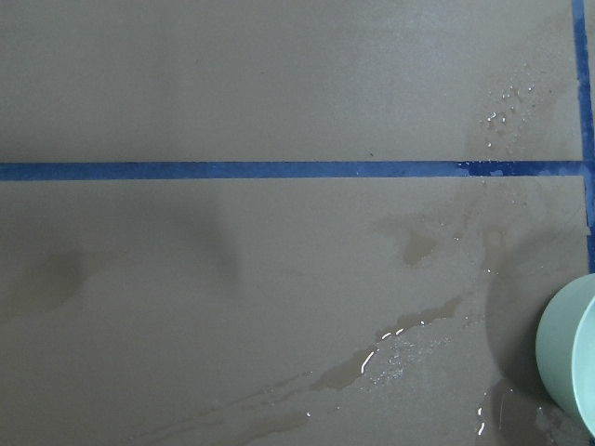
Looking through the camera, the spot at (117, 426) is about 0.24 m away.
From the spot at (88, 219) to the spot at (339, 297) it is 0.15 m.
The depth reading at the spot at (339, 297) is 0.26 m.
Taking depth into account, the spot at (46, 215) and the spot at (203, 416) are 0.14 m apart.
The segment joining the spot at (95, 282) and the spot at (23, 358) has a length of 0.05 m.
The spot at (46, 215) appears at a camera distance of 0.24 m.
